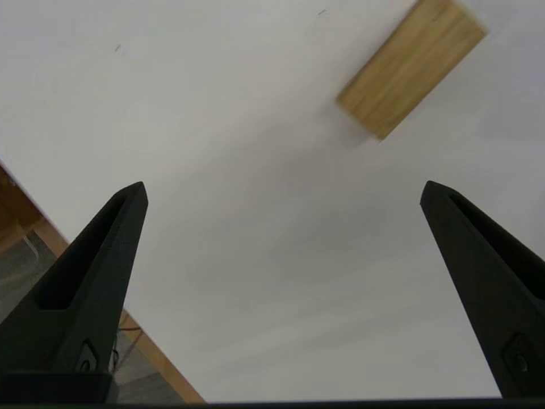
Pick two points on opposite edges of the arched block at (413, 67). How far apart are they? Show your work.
True size ≈ 2.9 cm
Endpoints: (386, 41), (434, 88)
Size in pixels = sqrt((434 - 386)^2 + (88 - 41)^2) = 67 px
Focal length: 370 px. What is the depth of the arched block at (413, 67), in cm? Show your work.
Depth = focal length * true size / size in pixels = 370 * 2.9 / 67 = 16.0 cm
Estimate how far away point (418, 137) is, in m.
0.200
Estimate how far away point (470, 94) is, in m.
0.185
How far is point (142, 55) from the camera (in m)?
0.218
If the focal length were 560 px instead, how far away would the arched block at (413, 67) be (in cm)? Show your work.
Depth = focal length * true size / size in pixels = 560 * 2.9 / 67 = 24.2 cm
